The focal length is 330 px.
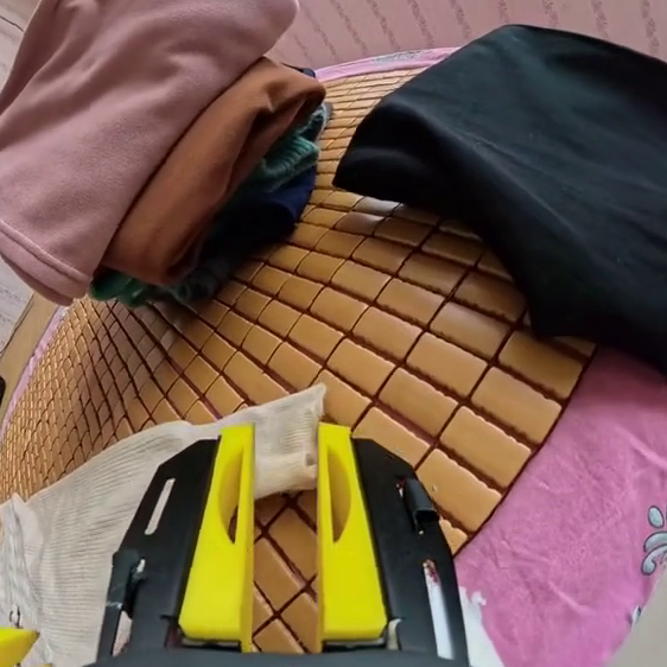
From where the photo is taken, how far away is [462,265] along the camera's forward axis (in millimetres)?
202

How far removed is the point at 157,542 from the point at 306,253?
0.811 feet

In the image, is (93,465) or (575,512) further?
(93,465)

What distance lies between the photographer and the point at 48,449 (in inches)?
14.64

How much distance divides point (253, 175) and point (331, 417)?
0.712 ft

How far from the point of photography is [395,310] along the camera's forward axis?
0.207m

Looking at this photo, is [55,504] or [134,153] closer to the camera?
[134,153]

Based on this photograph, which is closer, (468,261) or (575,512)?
(575,512)

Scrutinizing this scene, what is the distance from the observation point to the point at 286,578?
14.4 centimetres

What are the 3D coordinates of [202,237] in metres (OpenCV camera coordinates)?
(-0.096, -0.077, 0.243)

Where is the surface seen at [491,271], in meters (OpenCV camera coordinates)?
(0.093, -0.040, 0.190)

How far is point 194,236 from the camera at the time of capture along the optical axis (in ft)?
0.717

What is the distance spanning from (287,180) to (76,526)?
42.0 cm

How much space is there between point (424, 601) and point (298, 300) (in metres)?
0.219

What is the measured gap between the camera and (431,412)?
16.3 centimetres

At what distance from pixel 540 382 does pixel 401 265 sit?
11.5 cm

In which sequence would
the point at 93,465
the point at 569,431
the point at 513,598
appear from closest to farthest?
the point at 513,598, the point at 569,431, the point at 93,465

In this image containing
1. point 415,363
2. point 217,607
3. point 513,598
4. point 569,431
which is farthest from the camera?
point 415,363

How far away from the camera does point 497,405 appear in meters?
0.150

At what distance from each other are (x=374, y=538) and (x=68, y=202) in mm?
269

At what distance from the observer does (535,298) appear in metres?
0.142

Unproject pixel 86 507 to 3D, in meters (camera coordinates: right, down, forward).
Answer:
(-0.258, 0.167, 0.250)

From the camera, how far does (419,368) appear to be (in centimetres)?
17.9
